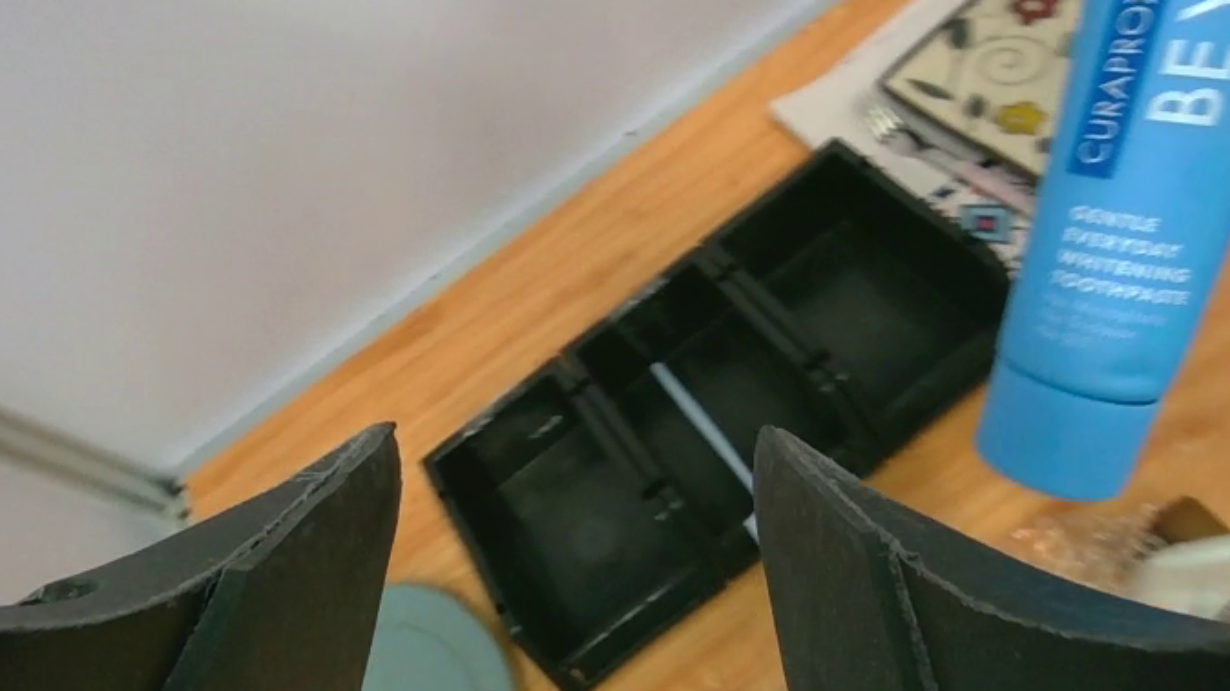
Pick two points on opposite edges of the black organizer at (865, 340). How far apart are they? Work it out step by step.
Actual span ≈ 35.7 cm
Opposite edges: (488, 589), (952, 227)
Apparent span = √((952 - 488)² + (589 - 227)²) = 589 px
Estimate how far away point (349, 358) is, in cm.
72.3
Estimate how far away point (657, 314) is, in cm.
55.4
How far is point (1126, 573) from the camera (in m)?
0.42
